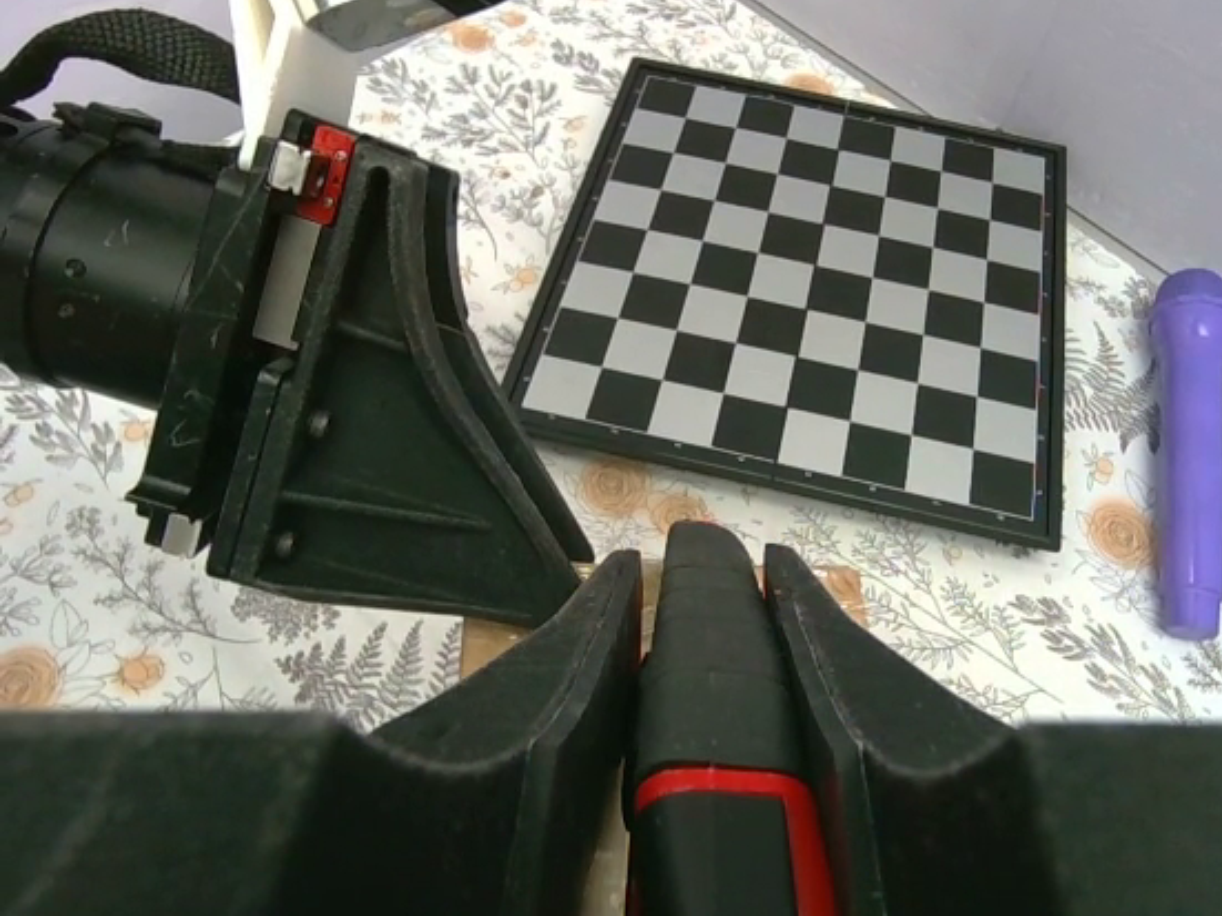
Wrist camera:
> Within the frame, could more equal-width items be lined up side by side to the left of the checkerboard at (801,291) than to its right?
Yes.
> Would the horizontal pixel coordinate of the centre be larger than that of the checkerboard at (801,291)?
No.
